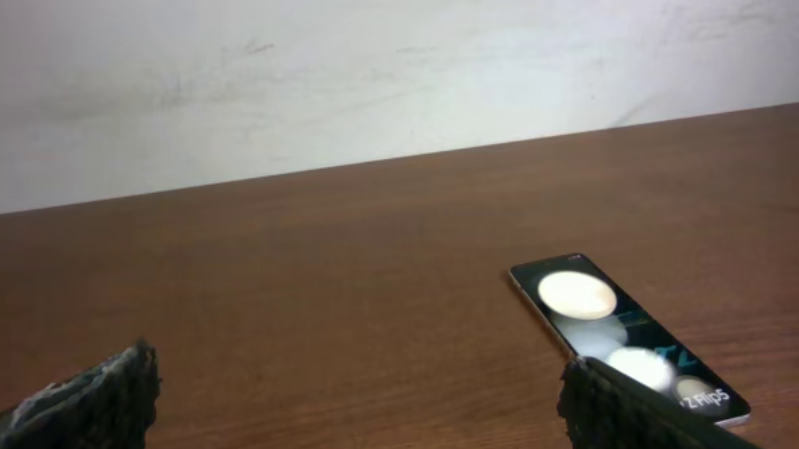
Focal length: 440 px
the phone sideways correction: 0.17 meters right.
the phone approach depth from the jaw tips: 0.17 meters.
